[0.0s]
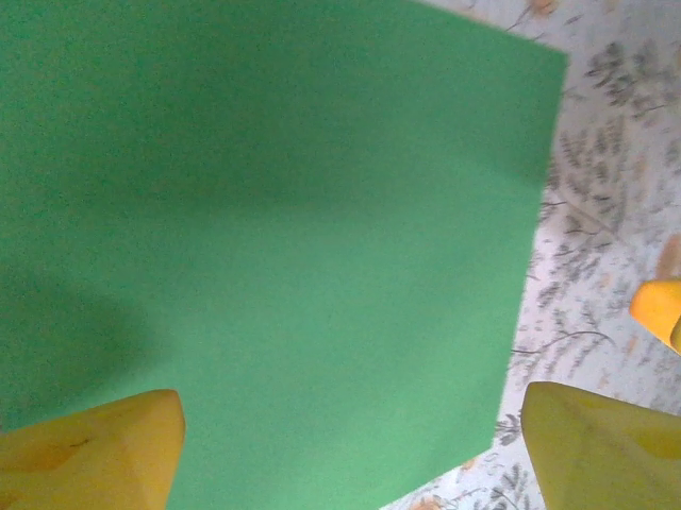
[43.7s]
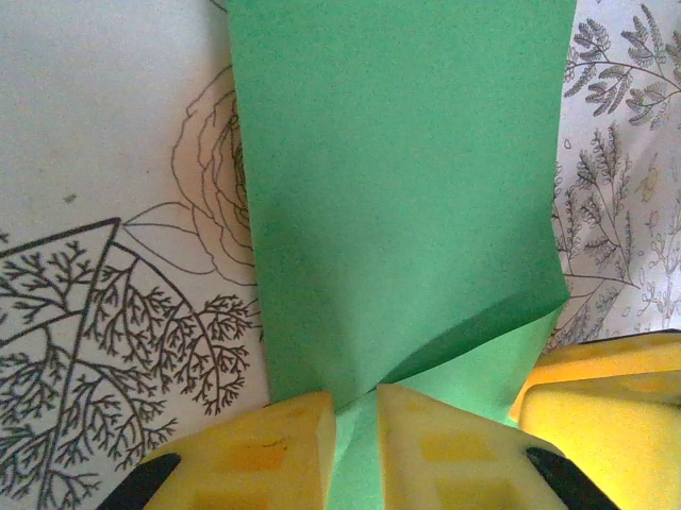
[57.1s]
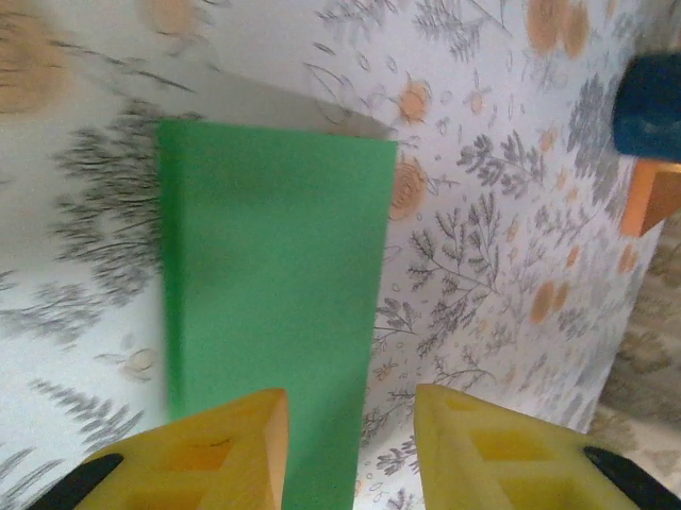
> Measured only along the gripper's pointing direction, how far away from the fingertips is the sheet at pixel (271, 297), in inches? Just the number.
2.1
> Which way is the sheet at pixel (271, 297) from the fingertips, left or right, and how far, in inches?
left 1.1
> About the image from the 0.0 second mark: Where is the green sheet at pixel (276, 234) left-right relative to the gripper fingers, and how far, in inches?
left 0.8
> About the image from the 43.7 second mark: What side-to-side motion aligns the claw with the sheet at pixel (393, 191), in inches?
right 0.4
